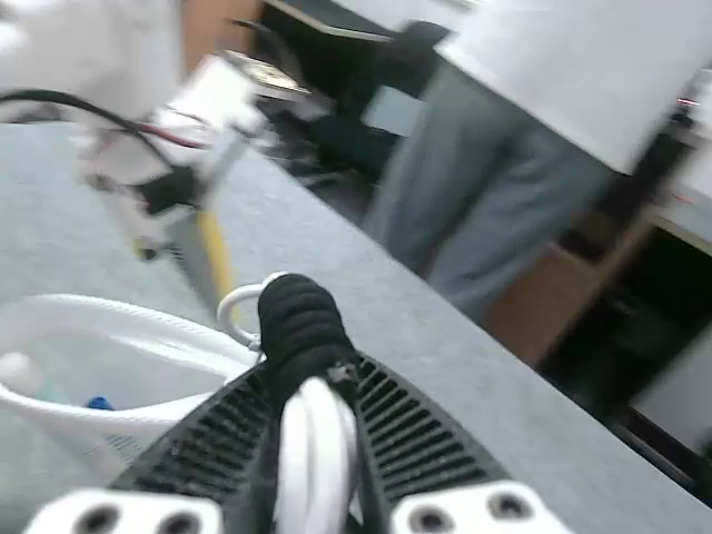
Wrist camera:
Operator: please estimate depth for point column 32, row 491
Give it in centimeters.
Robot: Approximately 30.1 centimeters.
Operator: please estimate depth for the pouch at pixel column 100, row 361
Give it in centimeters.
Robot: Approximately 38.8 centimeters.
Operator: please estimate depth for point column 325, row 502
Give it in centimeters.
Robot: Approximately 9.4 centimeters.
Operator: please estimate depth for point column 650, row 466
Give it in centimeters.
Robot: Approximately 50.2 centimeters.
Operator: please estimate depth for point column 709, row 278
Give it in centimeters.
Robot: Approximately 120.2 centimeters.
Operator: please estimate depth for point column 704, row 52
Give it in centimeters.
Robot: Approximately 70.4 centimeters.
